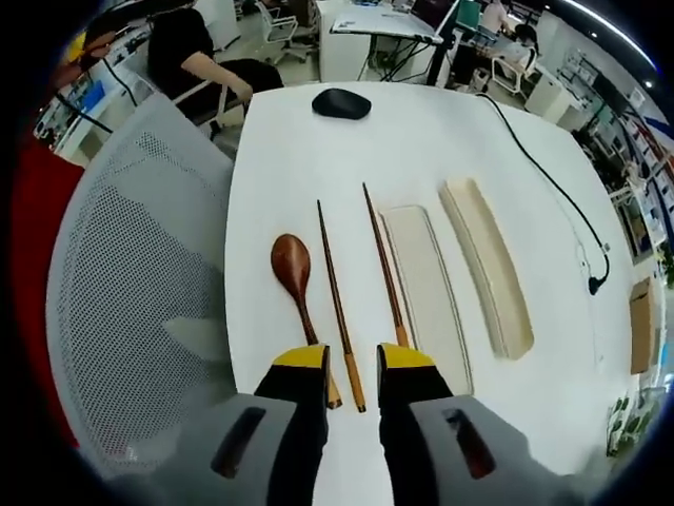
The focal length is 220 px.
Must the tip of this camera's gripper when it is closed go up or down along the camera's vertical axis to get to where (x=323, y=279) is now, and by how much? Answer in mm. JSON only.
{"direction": "up", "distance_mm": 22}

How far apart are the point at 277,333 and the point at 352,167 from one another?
0.724ft

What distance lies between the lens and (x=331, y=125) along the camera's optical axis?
315mm

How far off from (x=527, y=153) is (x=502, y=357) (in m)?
0.414

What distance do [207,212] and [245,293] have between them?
4.93 inches

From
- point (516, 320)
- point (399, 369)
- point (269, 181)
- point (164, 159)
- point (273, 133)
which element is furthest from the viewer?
point (273, 133)

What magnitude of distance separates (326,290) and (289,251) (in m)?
0.055

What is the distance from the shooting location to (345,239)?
0.788 feet

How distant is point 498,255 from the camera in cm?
22.8

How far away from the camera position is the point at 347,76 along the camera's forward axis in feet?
5.501

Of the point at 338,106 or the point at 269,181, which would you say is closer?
the point at 269,181

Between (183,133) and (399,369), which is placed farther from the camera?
(183,133)

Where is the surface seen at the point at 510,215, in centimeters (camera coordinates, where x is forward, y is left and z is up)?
(26.9, -24.5, 4.7)

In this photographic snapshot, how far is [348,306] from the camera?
0.700ft

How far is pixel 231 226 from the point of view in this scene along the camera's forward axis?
241mm

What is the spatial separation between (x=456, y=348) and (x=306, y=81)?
2.440m

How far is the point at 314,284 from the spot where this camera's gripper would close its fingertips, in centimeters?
10.4

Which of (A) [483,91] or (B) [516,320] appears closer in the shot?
(B) [516,320]

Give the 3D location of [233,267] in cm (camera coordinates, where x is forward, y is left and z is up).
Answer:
(22.2, 12.6, -2.2)

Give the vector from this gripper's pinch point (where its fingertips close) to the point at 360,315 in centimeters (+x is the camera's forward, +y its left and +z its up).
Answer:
(8.3, -0.2, -1.2)

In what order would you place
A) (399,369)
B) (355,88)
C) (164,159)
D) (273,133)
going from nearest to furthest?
1. (399,369)
2. (164,159)
3. (273,133)
4. (355,88)

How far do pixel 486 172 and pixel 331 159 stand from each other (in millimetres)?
248

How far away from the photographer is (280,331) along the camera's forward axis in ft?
0.655

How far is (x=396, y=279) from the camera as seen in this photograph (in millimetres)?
225

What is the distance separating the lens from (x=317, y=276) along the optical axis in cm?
22.3

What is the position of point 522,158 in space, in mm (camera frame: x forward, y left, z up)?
(332, -368, 185)

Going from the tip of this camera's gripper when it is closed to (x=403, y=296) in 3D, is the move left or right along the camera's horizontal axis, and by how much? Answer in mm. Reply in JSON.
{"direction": "right", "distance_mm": 46}
